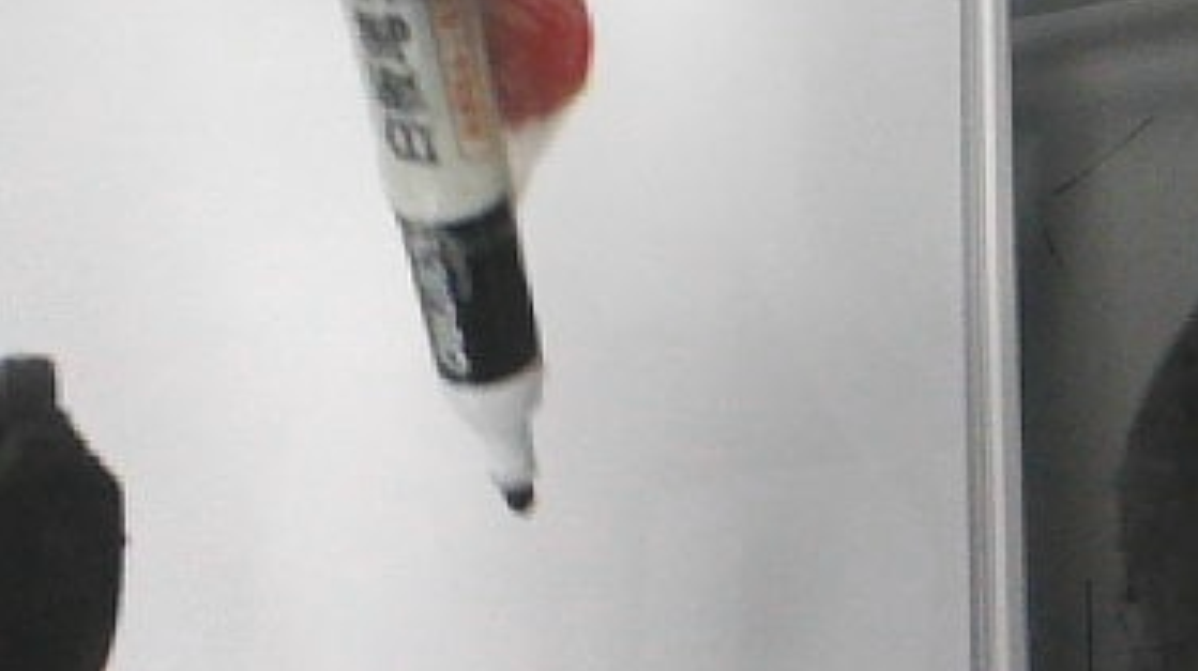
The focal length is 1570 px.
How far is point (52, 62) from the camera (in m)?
0.36
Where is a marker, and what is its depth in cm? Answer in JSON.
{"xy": [425, 56], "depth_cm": 17.1}
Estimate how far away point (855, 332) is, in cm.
43.6
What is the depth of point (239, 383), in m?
0.36
